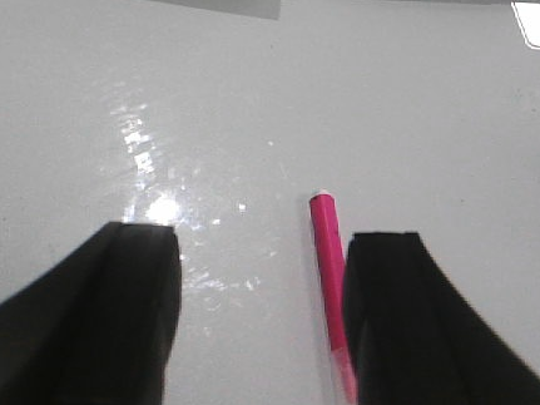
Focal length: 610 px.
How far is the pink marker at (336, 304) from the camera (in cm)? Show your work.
Physical span ≈ 11.9 cm
Endpoints: (321, 191), (350, 404)
Span in pixels = √((350 − 321)² + (404 − 191)²) = 215 px
Distance = focal length × physical span ÷ span in pixels = 610 × 11.9 ÷ 215 = 33.8 cm
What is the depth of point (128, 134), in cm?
40.6
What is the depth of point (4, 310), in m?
0.08
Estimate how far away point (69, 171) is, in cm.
38.5
